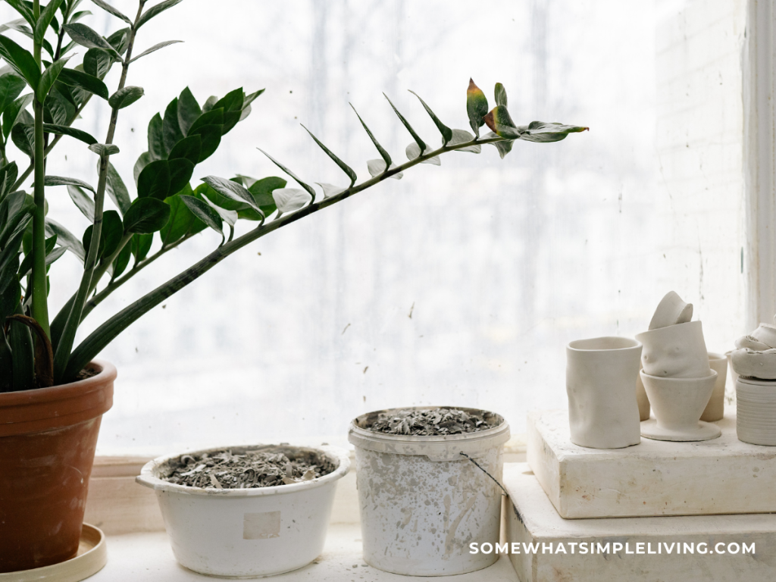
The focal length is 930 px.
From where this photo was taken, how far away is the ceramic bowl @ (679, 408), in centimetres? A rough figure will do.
Roughly 99 centimetres from the viewpoint.
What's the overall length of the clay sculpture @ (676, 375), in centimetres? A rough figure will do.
About 16 centimetres.
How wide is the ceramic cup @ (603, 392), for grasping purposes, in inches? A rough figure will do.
Maybe 3 inches.
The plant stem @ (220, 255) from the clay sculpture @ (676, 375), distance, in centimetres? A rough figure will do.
About 49 centimetres, straight-line.
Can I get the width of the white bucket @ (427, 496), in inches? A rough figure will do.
7 inches or so.
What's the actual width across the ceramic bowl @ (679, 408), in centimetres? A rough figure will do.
Best guess: 10 centimetres.
